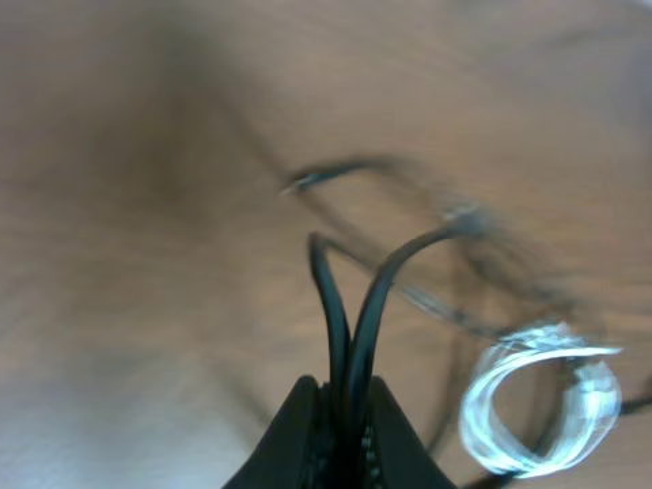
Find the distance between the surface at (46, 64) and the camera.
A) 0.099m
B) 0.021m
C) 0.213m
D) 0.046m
C
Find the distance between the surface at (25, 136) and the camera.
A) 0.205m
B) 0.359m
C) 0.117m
A
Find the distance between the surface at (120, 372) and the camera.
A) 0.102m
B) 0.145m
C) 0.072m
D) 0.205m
D
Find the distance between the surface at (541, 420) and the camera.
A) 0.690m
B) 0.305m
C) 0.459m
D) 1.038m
B
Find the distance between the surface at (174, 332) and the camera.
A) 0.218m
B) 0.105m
A
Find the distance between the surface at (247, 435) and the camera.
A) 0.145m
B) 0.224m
B
